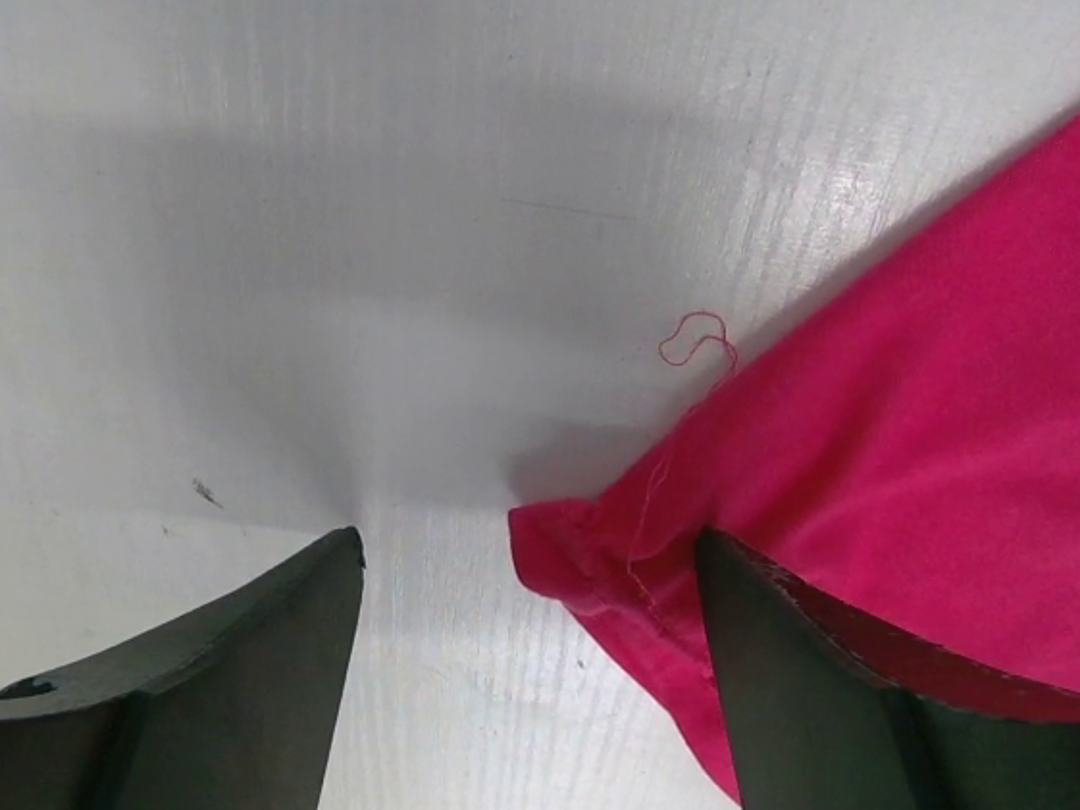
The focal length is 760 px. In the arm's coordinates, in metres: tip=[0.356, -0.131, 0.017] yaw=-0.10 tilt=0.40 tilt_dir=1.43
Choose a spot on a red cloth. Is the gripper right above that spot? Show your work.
Red cloth: pixel (930, 451)
Going straight down, the gripper lands at: (526, 545)
Gap right in the picture ≈ 0.075 m
Gap up in the picture ≈ 0.021 m
Picture right, in the arm's axes = (cos(yaw), sin(yaw)) = (cos(-0.10), sin(-0.10)) = (0.995, -0.100)
Picture up, in the arm's axes = (-sin(yaw), cos(yaw)) = (0.100, 0.995)
Move = gap right × picture right + gap up × picture up = 0.075 × (0.995, -0.100) + 0.021 × (0.100, 0.995) = (0.077, 0.013) m
Goal = tip + move = (0.356, -0.131) + (0.077, 0.013) = (0.433, -0.118) m
Distance to move = √(0.077² + 0.013²) = 0.078 m
Lined up (within 0.02 m)? 0.078 ≥ 0.02, so no
